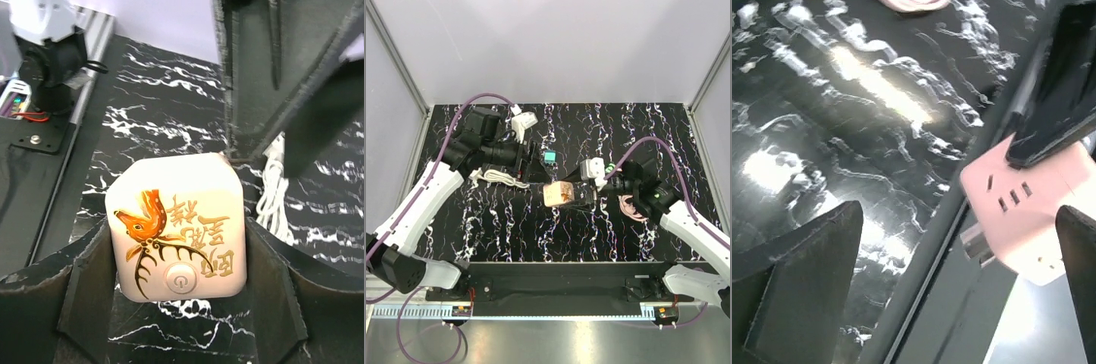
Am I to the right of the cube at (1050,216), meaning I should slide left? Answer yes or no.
no

